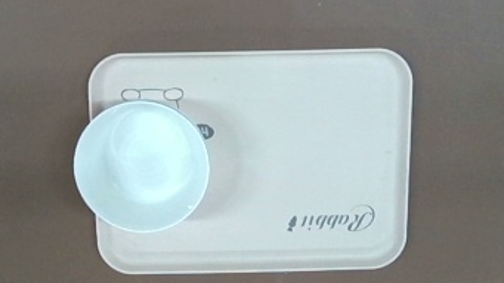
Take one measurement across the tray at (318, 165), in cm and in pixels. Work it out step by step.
Actual size ≈ 22.1 cm
Opposite edges: (249, 52), (254, 272)
Apparent size = √((254 − 249)² + (272 − 52)²) = 220 px
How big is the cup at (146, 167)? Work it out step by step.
Actual size ≈ 11.9 cm
Opposite edges: (74, 167), (209, 167)
Apparent size = 209 − 74 = 135 px
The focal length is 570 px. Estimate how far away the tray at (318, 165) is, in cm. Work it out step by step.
Distance = focal length × actual size ÷ apparent size = 570 × 22.1 ÷ 220 = 57.3 cm
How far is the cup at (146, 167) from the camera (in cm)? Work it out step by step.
Distance = focal length × actual size ÷ apparent size = 570 × 11.9 ÷ 135 = 50.2 cm
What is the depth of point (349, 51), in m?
0.54
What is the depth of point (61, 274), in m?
0.58
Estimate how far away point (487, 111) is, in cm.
55.3
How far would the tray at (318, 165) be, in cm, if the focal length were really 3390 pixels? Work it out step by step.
Distance = focal length × actual size ÷ apparent size = 3390 × 22.1 ÷ 220 = 340.5 cm
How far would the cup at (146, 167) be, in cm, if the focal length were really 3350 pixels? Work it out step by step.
Distance = focal length × actual size ÷ apparent size = 3350 × 11.9 ÷ 135 = 295.3 cm
